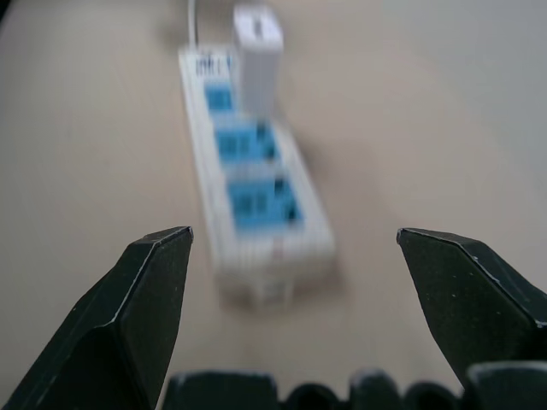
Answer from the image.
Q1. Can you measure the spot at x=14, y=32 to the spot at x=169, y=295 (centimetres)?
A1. 32.6 cm.

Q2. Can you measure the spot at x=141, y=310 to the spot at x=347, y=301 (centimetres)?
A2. 13.6 cm.

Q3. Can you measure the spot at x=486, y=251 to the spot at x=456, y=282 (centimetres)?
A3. 0.9 cm.

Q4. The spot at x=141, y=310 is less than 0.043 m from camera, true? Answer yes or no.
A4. No.

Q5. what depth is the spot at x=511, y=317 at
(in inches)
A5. 2.4 in.

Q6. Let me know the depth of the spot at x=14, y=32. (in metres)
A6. 0.286 m.

